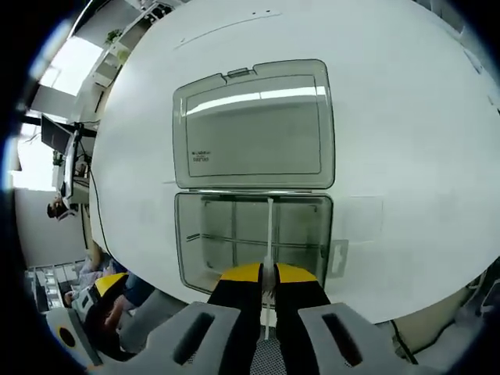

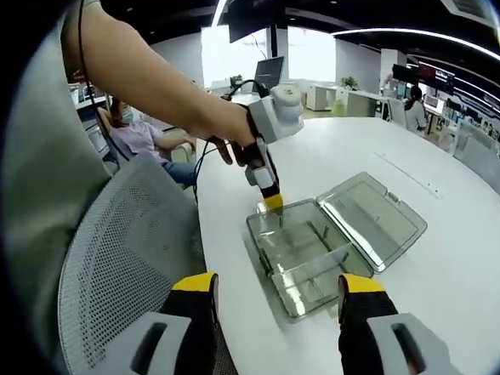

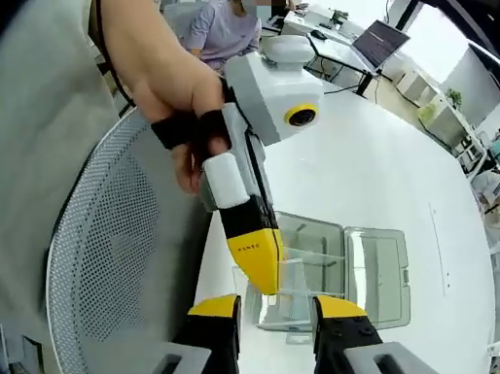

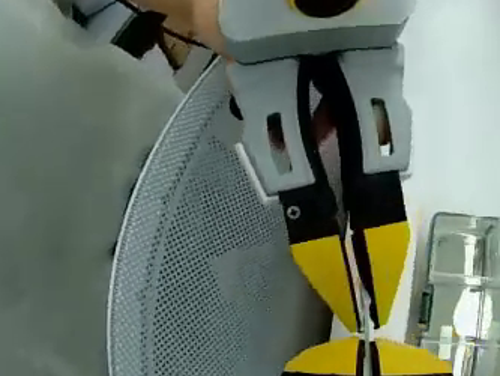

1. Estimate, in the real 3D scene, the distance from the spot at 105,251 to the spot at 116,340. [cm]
approx. 6.3 cm
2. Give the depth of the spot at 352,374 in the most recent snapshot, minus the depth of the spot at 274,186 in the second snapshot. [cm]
-19.4 cm
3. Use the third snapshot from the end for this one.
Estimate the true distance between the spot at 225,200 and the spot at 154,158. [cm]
approx. 17.5 cm
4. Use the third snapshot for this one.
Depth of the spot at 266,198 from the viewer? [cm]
approx. 15.7 cm
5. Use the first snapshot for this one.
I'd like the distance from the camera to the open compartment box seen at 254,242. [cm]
approx. 19.1 cm
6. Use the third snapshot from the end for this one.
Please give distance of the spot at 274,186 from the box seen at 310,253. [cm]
approx. 11.7 cm
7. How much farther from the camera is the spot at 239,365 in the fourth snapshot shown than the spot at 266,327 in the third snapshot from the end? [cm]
9.5 cm
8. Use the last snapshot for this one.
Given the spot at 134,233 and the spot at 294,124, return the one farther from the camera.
the spot at 134,233
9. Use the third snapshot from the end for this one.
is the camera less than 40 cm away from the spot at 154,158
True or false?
true
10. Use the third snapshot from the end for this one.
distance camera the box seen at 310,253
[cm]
approx. 25.0 cm
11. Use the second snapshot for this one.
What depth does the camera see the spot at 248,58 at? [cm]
approx. 327.1 cm
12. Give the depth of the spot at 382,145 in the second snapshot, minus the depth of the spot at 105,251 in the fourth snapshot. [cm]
34.8 cm
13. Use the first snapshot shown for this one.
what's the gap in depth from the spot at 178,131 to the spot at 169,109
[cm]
approx. 8.1 cm
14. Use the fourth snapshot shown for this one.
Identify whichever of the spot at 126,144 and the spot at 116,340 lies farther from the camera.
the spot at 126,144
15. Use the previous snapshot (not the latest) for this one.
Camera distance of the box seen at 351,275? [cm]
approx. 25.7 cm
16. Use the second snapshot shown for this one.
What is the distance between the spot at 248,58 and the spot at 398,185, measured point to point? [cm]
approx. 412.6 cm
